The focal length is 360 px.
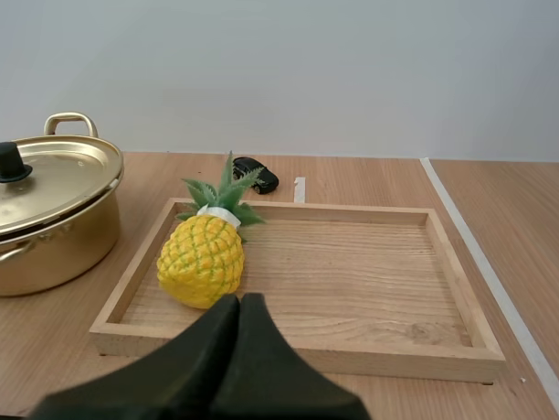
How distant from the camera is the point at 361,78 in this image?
1.384ft

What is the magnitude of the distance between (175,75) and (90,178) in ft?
0.653

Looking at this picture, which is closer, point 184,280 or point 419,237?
point 184,280

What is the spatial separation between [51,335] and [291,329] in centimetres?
17.5

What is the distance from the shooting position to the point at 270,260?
0.304 m

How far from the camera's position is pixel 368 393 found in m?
0.217

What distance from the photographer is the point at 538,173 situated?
1.433 feet

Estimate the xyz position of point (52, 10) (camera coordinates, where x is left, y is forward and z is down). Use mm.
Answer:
(259, 405, -228)

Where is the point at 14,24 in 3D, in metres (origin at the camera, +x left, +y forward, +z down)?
(0.311, 0.417, -0.218)

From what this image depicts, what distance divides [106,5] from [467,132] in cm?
45.7

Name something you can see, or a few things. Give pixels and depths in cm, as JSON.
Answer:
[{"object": "pineapple", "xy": [204, 257], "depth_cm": 23.2}]

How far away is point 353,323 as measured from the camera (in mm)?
250

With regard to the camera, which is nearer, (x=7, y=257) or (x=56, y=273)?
(x=7, y=257)

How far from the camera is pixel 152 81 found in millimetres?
445

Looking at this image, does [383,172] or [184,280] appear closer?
[184,280]

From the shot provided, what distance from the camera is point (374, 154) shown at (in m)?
0.476

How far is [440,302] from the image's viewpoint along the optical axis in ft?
0.866

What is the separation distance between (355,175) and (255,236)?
0.570 ft
